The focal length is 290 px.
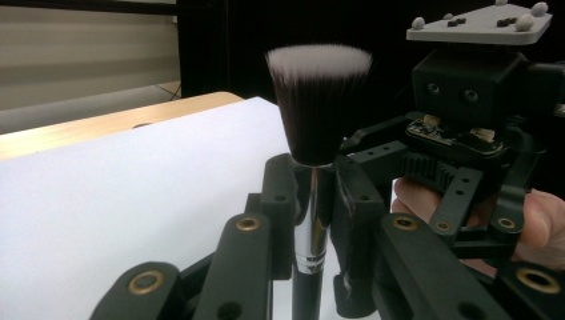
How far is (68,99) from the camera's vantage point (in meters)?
1.359

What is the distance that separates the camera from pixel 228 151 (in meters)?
0.429

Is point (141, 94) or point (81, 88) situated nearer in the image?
point (81, 88)

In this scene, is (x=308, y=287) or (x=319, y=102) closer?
(x=319, y=102)

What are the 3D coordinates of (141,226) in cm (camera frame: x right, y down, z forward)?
(-13.9, 6.5, 28.3)

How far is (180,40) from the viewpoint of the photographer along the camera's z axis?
128.3 centimetres

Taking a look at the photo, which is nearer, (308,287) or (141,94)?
(308,287)

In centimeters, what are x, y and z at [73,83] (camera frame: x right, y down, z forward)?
(-98.1, -36.0, 134.7)

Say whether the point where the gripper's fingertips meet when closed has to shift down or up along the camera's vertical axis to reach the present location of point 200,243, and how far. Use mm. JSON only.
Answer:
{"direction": "down", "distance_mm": 73}

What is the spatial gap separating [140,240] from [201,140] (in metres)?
0.203

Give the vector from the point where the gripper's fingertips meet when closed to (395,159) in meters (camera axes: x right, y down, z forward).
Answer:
(0.056, -0.008, 0.056)

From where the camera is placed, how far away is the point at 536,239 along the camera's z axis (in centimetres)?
13.6

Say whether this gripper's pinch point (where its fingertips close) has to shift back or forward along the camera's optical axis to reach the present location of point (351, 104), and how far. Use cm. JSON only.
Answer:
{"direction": "back", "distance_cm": 3.4}

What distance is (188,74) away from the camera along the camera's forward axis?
1.388 meters

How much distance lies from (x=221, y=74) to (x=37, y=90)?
799 millimetres

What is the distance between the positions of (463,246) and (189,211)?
26.5 centimetres

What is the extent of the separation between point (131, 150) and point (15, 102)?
1243mm

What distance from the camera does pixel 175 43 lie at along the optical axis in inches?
67.02

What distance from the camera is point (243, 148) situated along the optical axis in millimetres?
444

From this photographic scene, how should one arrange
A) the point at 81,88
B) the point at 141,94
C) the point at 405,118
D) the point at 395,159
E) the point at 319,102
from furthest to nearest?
1. the point at 141,94
2. the point at 81,88
3. the point at 405,118
4. the point at 395,159
5. the point at 319,102

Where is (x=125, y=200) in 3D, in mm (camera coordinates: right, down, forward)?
(-168, 43, 308)

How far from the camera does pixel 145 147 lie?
0.399 meters

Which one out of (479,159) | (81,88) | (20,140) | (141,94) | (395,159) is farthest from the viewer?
(141,94)

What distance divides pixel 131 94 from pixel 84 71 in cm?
38.8

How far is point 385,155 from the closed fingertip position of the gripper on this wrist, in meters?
0.072

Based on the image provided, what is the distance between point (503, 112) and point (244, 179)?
0.288m

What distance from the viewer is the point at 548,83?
0.136 metres
